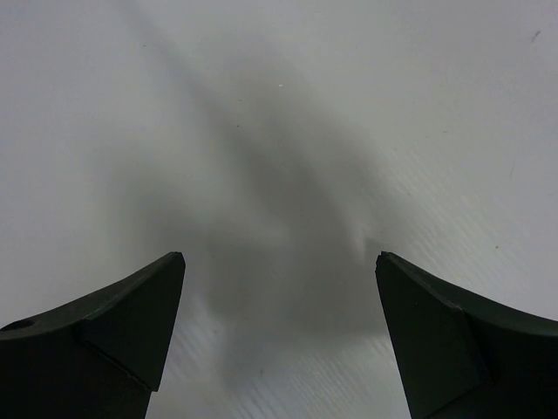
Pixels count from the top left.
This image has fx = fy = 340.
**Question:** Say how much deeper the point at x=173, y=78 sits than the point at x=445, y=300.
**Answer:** 8.1 centimeters.

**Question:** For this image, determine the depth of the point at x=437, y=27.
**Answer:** 16.5 centimeters.

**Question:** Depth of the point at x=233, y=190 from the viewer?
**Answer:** 17.1 centimeters.

